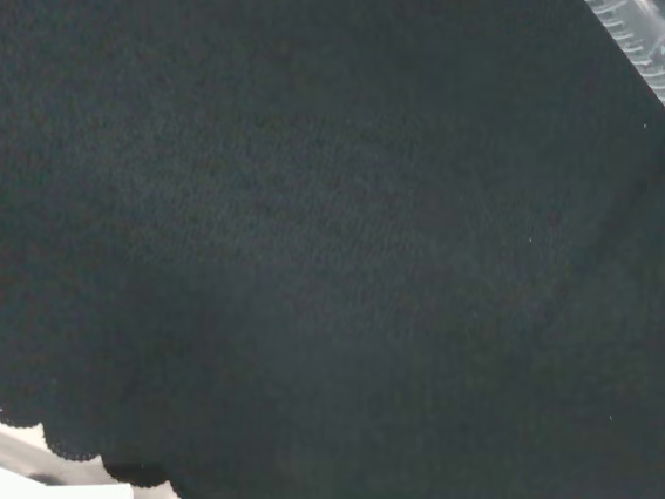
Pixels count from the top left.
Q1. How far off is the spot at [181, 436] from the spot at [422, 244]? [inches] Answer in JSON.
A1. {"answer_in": 6.0}

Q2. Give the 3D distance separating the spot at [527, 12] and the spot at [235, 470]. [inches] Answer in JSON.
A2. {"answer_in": 10.0}

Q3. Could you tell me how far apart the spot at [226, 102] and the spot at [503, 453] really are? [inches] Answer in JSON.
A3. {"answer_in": 8.7}

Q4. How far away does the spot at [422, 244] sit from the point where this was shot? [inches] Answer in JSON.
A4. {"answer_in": 12.7}

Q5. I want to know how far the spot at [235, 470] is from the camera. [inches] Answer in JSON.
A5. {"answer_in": 14.4}

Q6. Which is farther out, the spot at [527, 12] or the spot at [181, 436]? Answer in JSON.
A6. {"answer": "spot at [181, 436]"}

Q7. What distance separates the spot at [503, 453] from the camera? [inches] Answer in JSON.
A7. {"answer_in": 14.3}

